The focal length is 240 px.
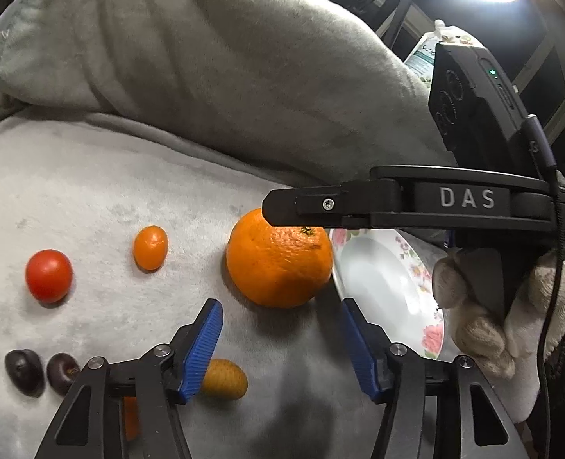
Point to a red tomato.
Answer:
[49,275]

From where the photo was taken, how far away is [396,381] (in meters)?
0.060

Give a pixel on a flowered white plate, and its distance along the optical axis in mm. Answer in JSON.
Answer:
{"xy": [388, 290], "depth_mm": 244}

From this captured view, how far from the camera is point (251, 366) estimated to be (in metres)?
0.131

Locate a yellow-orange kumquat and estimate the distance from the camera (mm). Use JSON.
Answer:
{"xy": [224, 379], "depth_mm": 103}

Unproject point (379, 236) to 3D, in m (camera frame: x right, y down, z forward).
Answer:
(0.117, 0.008, 0.272)

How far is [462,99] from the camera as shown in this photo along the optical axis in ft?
0.280

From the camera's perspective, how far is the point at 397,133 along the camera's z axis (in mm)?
228

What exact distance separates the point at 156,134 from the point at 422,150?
1.004ft

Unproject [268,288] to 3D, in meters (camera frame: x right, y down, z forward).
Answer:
(-0.008, 0.035, 0.138)

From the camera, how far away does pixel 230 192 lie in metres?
0.219

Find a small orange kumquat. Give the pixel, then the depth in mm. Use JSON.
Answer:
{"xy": [151, 248], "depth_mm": 131}

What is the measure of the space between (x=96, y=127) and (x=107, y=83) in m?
0.048

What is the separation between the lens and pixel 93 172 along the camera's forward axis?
0.151 m

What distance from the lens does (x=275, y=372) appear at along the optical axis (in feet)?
0.443

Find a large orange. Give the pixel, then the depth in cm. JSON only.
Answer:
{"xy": [279, 263], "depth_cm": 13.6}

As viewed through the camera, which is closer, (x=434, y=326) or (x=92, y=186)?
(x=92, y=186)

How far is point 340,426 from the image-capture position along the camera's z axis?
0.403 feet

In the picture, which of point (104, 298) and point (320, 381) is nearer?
point (104, 298)

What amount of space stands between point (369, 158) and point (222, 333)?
231mm

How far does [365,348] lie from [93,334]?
0.139 m

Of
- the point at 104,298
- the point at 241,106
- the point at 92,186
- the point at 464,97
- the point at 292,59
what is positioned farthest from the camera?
the point at 241,106
